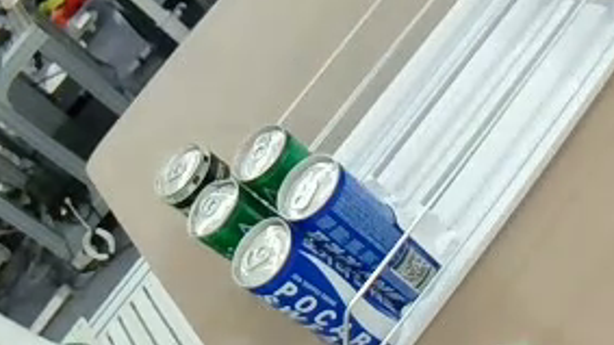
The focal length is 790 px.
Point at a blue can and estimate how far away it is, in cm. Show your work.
Position in the image: (274, 263)
Opposite edges: (293, 318), (333, 273)
Apparent size = √((333 - 293)² + (318 - 273)²) = 60 px
Actual size ≈ 4.2 cm
Distance = focal length · actual size / apparent size = 790 · 4.2 / 60 = 55.3 cm
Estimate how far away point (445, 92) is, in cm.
70.6
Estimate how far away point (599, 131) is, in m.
0.578
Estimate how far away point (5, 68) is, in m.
2.444
